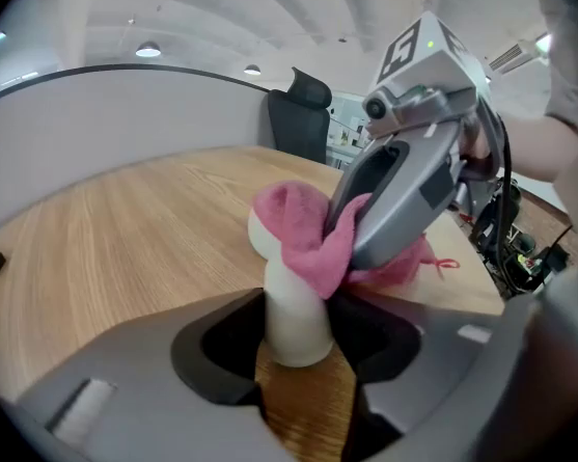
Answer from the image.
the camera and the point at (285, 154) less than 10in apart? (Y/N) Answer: N
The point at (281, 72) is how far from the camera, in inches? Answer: Its depth is about 140.1in.
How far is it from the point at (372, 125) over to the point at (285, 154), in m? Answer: About 0.480m apart.
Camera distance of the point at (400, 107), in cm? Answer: The point at (400, 107) sits about 7.7cm away.
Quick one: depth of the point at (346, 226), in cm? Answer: 8.0cm.
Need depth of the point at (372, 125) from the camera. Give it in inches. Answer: Maybe 4.4in.
